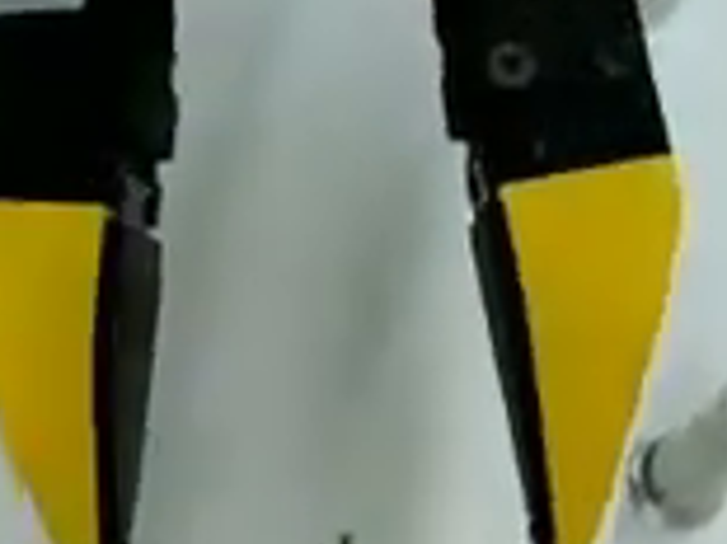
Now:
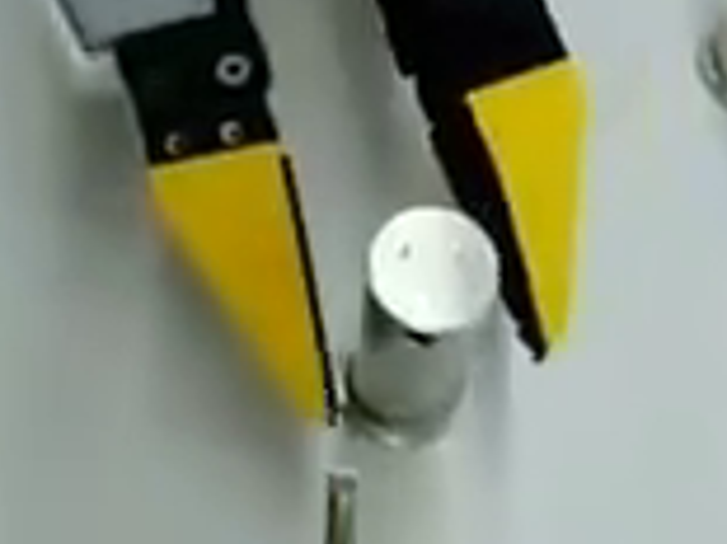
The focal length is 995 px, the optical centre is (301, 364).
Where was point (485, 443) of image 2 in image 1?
out of view
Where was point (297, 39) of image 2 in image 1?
hidden
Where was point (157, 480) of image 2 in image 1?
[467, 512]
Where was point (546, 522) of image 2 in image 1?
out of view
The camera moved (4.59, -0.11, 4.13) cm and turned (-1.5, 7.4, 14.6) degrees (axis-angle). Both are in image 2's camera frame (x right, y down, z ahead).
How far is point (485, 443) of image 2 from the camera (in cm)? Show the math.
Match in image 1: out of view, so can't triangulate
Depth ≈ 20.0 cm
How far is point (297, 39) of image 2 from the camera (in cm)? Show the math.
Match in image 1: hidden, so can't triangulate
Depth ≈ 23.0 cm
